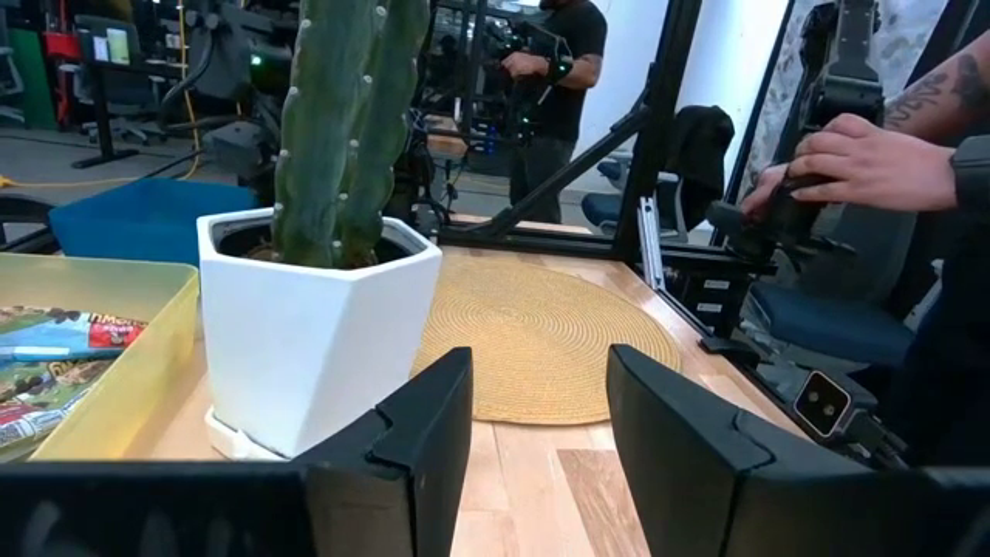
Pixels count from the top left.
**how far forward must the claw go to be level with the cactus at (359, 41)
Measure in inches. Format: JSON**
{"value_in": 6.7}

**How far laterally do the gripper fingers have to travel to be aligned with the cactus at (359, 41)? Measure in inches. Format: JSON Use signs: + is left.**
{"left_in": 3.1}

